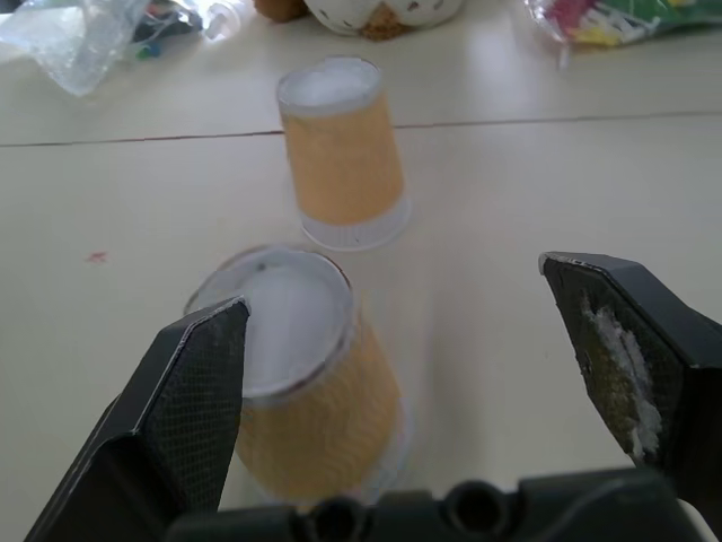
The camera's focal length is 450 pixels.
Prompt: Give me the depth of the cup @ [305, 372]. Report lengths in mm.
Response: 106 millimeters.

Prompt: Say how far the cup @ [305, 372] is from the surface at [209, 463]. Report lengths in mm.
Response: 36 millimeters.

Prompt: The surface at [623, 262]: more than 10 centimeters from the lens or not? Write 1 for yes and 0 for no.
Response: 0

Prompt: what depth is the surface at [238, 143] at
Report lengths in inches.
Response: 13.4 inches.

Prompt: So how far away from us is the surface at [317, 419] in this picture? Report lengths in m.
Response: 0.121 meters.

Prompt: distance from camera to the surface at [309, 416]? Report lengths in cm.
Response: 11.9 centimeters.

